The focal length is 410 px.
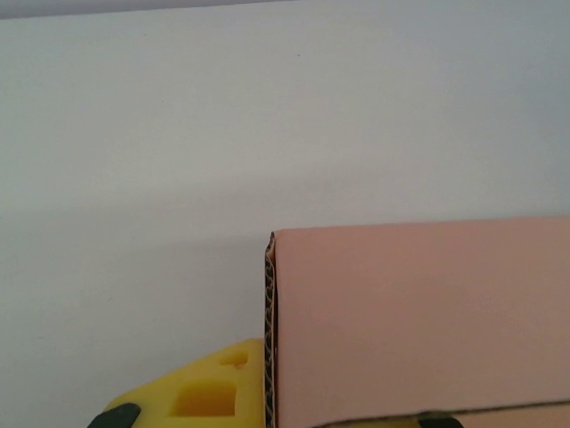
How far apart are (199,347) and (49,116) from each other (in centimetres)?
18.9

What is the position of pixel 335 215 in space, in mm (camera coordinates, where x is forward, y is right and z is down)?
(214, 27, 1)

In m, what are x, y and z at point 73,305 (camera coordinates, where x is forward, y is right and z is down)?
(0.172, -0.091, 0.040)

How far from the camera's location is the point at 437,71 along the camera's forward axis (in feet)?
1.04

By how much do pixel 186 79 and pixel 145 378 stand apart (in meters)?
0.21

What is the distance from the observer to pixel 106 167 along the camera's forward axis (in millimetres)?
228

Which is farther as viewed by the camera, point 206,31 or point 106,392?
point 206,31

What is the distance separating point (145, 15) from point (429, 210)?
0.987 feet

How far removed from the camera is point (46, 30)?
0.33m

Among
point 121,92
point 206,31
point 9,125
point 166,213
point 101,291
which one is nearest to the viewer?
point 101,291

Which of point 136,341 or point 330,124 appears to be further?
point 330,124

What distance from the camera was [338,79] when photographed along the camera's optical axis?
0.30m

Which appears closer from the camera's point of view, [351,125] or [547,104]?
[351,125]

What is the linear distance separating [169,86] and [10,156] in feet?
0.36

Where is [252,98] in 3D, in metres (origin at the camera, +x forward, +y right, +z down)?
(0.281, -0.022, -0.080)

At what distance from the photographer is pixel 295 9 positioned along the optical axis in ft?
1.24

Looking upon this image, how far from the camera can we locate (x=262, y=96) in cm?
28.2

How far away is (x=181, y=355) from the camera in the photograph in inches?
6.36

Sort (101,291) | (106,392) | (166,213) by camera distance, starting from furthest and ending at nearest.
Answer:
(166,213) → (101,291) → (106,392)

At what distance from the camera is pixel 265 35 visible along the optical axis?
0.34 meters

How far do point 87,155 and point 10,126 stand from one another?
6.1 centimetres

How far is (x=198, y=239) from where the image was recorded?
0.20 meters

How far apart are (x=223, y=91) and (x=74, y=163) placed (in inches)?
4.36
